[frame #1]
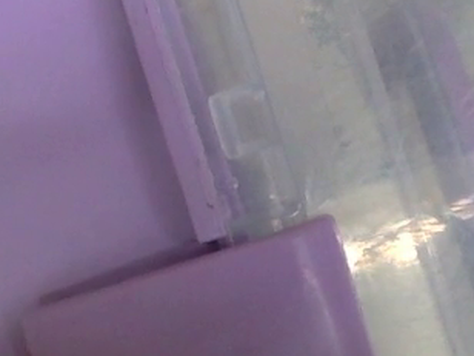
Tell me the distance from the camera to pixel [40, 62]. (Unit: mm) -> 99
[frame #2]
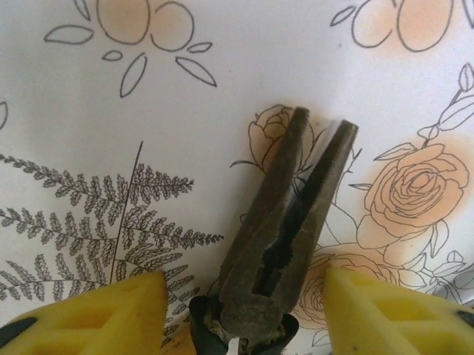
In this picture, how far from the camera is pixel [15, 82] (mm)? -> 65
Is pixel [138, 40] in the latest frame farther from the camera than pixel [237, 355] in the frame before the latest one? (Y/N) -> N
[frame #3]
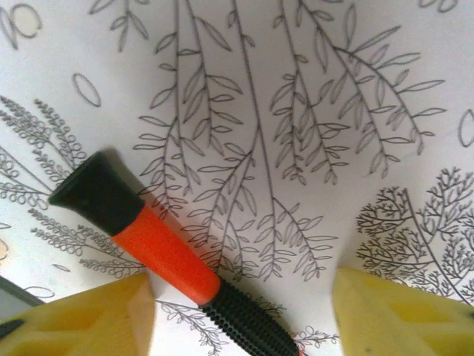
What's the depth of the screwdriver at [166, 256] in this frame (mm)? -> 75
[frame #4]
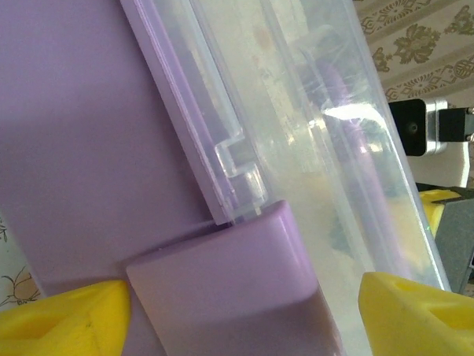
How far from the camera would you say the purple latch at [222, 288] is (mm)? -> 85
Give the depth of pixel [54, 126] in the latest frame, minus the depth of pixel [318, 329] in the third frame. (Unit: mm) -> -21
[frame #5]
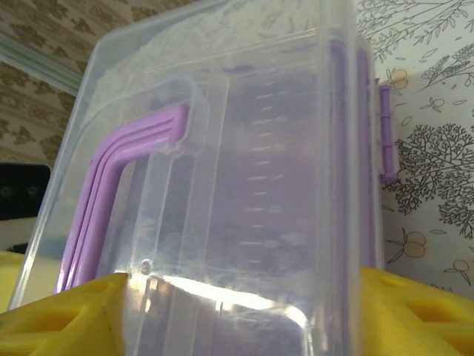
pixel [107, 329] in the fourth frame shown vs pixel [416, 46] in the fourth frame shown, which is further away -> pixel [416, 46] in the fourth frame shown
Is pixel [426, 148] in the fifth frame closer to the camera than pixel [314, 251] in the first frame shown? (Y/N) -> N
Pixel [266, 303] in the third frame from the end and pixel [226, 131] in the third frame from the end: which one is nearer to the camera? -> pixel [226, 131] in the third frame from the end
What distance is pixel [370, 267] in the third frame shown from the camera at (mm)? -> 89
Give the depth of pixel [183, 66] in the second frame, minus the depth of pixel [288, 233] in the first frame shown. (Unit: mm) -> -24
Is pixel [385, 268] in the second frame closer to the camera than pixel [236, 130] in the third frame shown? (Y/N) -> N
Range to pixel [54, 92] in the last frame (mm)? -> 757
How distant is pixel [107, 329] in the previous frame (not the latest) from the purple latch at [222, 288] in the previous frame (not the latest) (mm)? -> 32
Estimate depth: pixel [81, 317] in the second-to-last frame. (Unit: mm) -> 69
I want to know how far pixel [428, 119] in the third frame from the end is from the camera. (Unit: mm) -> 67
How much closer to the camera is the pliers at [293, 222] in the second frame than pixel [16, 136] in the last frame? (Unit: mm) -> 618
